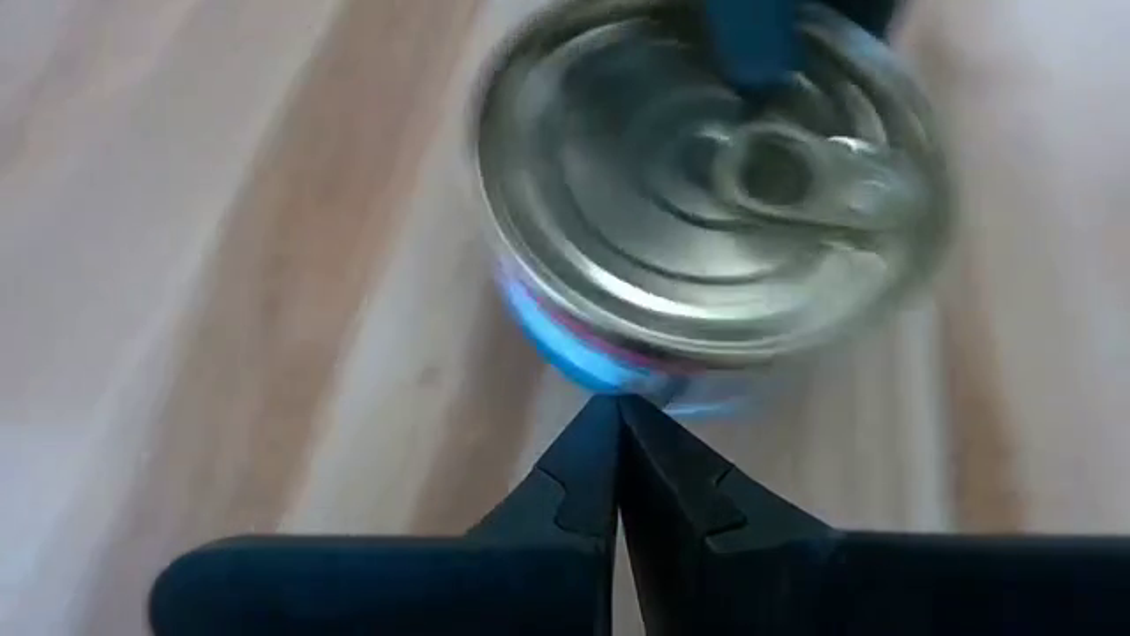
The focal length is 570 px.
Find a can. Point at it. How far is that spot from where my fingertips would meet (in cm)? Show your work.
Where the fingertips would meet: at (621, 423), depth ~ 11.0 cm
Can: at (715, 227), depth ~ 10.0 cm
Forward = object depth - fingertip depth = 10.0 - 11.0 = -1.0 cm
Right of the fingertips ~ 1.6 cm
Down from the fingertips ~ -3.6 cm
Distance = sqrt(forward**2 + right**2 + down**2) = sqrt((-1.0)**2 + 1.6**2 + (-3.6)**2) = 4.1 cm
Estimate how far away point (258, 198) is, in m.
0.146
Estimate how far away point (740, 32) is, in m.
0.103
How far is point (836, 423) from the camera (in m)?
0.126
